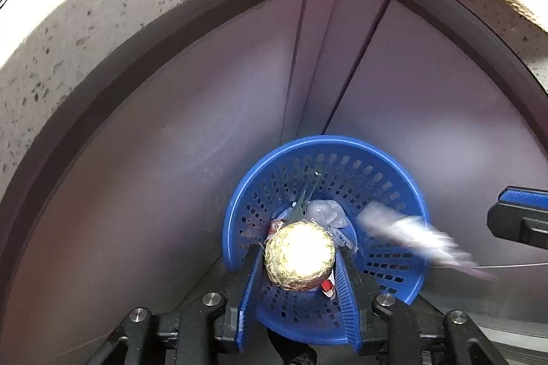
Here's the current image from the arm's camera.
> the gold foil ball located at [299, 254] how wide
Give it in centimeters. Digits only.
3.3
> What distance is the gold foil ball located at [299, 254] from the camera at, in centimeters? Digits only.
10.8
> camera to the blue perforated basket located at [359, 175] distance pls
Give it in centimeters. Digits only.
35.9
